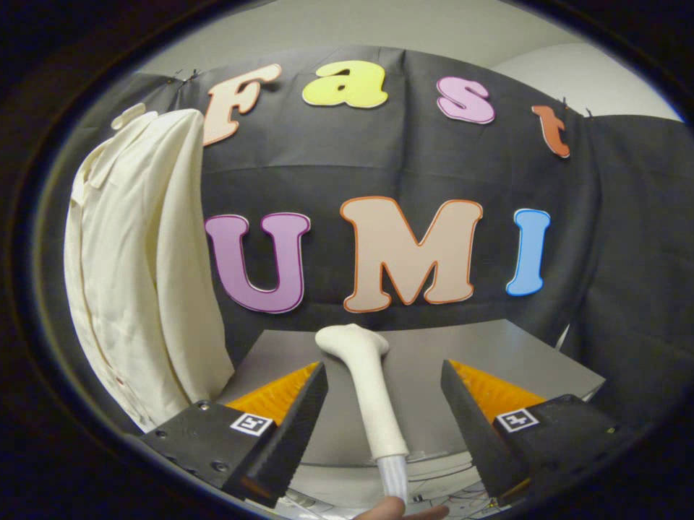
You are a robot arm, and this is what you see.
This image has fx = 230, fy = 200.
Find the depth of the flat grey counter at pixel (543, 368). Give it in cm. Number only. 24.3
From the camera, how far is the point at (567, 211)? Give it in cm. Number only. 48.9
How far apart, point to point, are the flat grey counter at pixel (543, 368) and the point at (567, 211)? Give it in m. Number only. 0.619
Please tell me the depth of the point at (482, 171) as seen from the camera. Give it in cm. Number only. 49.5
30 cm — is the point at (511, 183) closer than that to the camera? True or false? false
